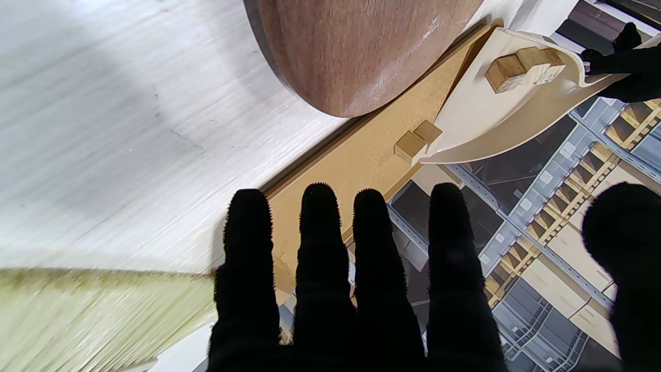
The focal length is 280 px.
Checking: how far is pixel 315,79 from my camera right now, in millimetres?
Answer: 139 millimetres
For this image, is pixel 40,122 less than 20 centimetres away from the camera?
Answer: yes
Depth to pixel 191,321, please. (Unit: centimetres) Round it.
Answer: 24 centimetres
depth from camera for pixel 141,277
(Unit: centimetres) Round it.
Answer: 17 centimetres
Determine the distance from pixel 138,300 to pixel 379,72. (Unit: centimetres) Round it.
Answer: 21 centimetres
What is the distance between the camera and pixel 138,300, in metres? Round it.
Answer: 0.17 metres
